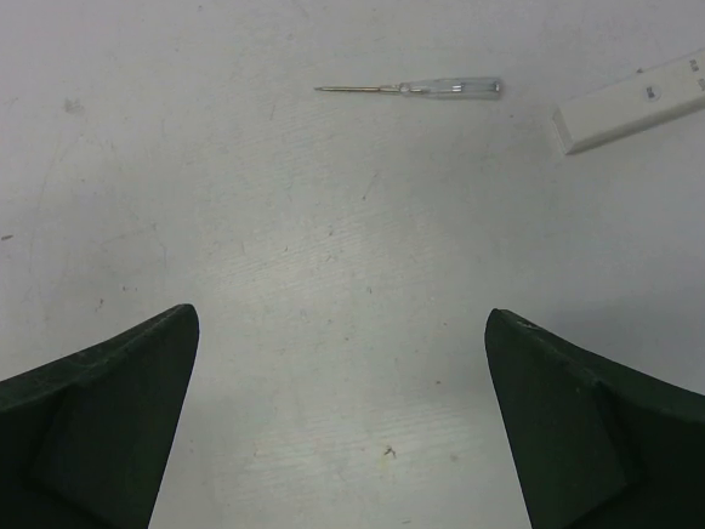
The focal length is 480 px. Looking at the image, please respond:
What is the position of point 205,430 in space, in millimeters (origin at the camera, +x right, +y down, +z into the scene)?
(-114, 129, 370)

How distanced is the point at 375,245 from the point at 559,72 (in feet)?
0.582

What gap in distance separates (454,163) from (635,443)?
288 mm

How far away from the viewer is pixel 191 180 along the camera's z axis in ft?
1.254

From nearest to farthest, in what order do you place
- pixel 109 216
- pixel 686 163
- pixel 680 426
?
pixel 680 426 → pixel 686 163 → pixel 109 216

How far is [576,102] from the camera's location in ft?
1.024

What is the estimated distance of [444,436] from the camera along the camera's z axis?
13.20 inches

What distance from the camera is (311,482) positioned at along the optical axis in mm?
352

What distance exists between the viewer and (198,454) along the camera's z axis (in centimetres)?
37.1

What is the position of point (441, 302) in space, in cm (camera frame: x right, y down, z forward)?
(6.3, 2.7, 34.0)

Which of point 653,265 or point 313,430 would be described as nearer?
point 653,265

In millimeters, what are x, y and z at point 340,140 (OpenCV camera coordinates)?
(-9, -94, 360)

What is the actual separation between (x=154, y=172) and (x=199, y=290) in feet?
0.345

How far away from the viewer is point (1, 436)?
0.211 feet

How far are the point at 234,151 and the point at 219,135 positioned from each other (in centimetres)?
1.9

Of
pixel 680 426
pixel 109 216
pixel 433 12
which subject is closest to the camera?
pixel 680 426

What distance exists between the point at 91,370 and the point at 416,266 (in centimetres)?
27.2

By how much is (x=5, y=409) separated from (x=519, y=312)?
1.013 feet

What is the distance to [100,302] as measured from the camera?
0.393 m

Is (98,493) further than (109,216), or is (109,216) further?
(109,216)

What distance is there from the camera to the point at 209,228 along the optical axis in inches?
14.85

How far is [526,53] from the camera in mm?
335
